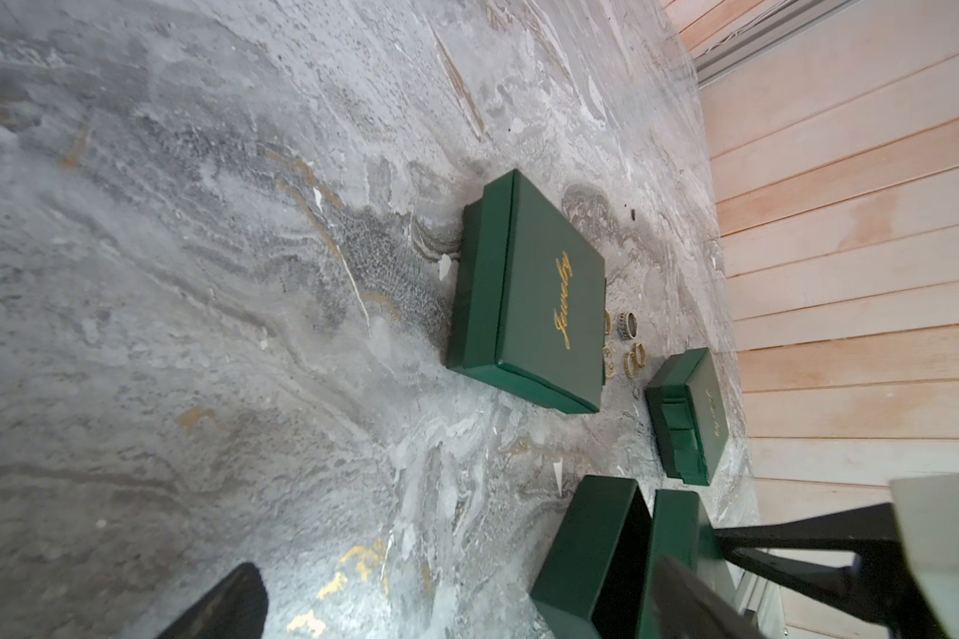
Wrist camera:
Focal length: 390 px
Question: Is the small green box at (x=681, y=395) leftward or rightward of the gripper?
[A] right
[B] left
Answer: A

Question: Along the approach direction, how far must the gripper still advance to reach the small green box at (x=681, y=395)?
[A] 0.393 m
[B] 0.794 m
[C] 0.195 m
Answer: C

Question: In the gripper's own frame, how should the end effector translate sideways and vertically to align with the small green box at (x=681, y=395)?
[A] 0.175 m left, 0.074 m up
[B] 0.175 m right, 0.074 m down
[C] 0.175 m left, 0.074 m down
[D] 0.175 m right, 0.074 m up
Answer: B

